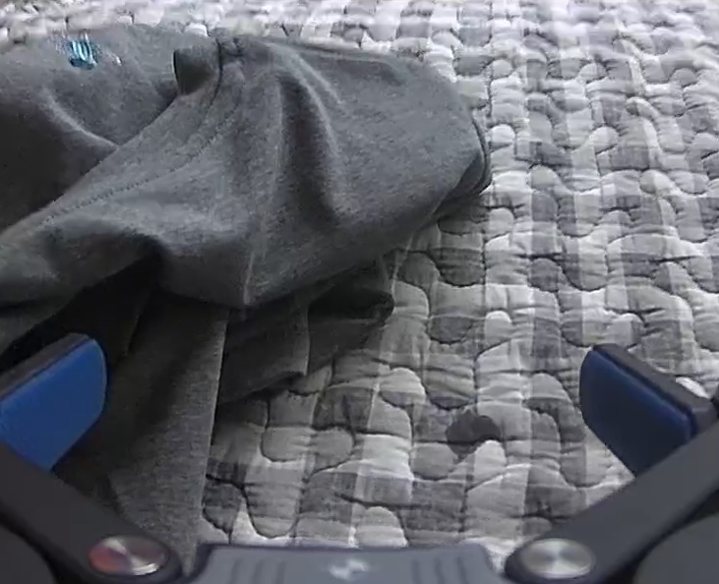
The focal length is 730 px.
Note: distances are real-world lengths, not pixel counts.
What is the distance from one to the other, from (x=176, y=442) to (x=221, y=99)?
0.365 feet

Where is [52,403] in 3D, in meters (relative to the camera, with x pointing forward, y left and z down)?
(0.107, 0.048, 0.019)

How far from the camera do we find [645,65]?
33.0 centimetres

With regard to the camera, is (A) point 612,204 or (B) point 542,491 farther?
(A) point 612,204

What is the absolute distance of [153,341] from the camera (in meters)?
0.215

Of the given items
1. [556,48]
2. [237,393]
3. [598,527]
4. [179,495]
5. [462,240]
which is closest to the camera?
[598,527]

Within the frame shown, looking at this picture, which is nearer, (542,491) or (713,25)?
(542,491)

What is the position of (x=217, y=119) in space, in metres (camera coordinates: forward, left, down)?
(0.229, 0.046, -0.055)

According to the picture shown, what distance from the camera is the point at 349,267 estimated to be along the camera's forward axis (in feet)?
0.784

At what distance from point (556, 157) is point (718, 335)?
0.347 feet

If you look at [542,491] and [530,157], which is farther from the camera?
[530,157]

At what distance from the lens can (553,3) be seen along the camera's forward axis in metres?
0.389

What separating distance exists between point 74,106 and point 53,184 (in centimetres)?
2.7

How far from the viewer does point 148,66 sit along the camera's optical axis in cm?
24.8

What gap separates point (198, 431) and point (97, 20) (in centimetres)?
28.8

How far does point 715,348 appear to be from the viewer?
0.230m

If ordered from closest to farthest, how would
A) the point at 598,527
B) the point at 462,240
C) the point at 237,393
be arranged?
the point at 598,527, the point at 237,393, the point at 462,240

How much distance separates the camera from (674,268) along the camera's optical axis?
0.829ft

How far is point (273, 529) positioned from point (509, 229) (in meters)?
0.141

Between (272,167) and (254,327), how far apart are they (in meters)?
0.052

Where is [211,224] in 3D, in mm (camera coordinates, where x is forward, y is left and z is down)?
(201, 41, -18)

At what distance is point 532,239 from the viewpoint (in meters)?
0.271

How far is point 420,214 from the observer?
24.4 cm
